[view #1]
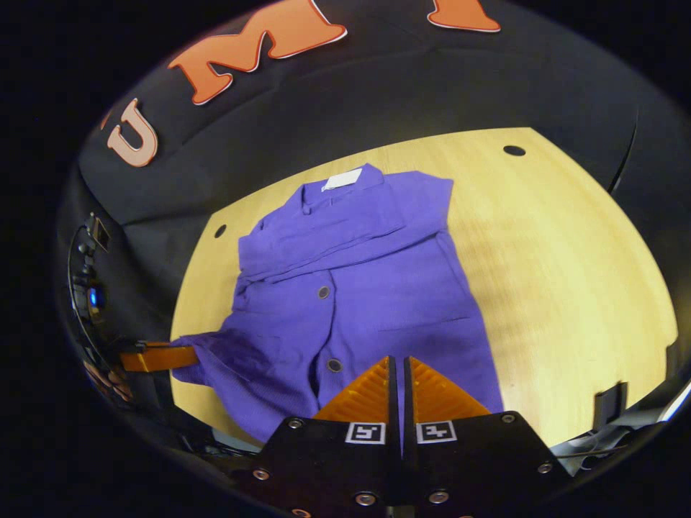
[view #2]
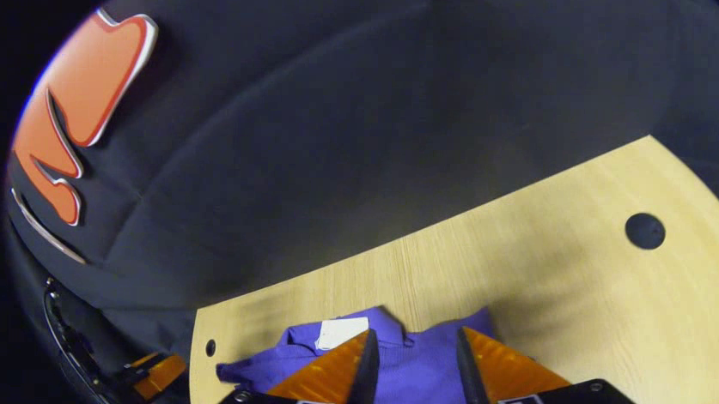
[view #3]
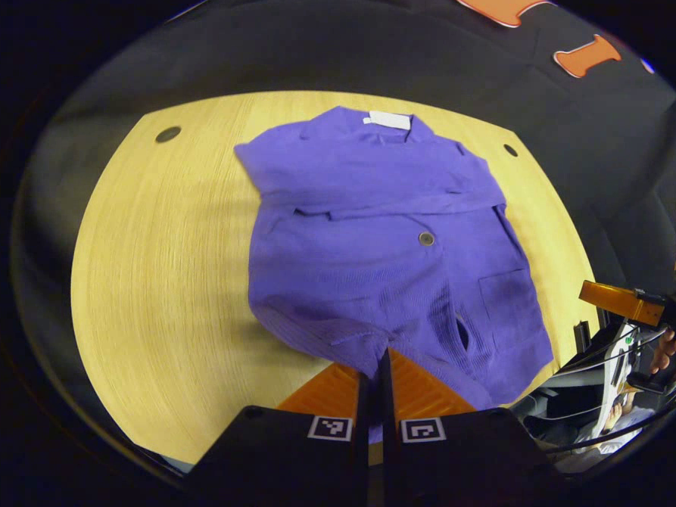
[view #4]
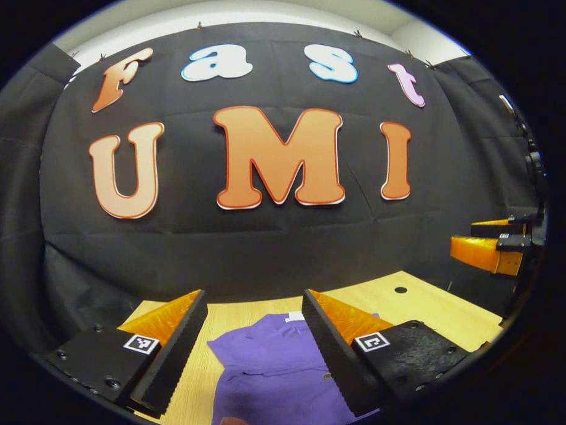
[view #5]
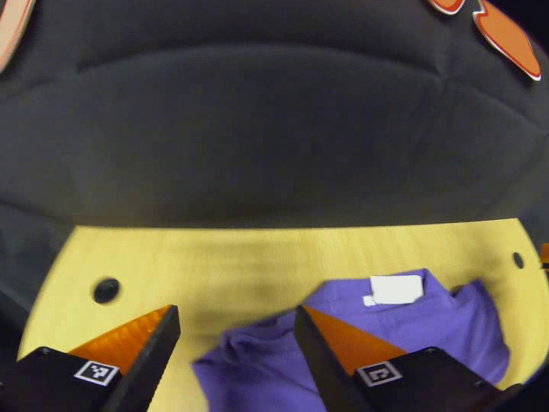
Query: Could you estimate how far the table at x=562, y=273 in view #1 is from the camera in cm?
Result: Approx. 20.2cm
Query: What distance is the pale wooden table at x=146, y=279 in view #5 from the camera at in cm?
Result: Approx. 31.8cm
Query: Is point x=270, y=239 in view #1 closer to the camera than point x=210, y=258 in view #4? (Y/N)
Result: Y
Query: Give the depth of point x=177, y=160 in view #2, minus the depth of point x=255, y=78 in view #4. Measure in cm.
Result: -24.5cm
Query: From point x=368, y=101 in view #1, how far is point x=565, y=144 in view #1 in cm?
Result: Approx. 62.8cm
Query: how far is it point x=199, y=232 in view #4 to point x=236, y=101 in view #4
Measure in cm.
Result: Approx. 44.0cm
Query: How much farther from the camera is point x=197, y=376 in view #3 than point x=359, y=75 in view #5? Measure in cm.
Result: 4.1cm
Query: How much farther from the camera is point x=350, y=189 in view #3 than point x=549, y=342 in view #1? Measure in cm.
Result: 16.9cm
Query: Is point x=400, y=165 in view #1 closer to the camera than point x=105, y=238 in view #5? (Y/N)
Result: N
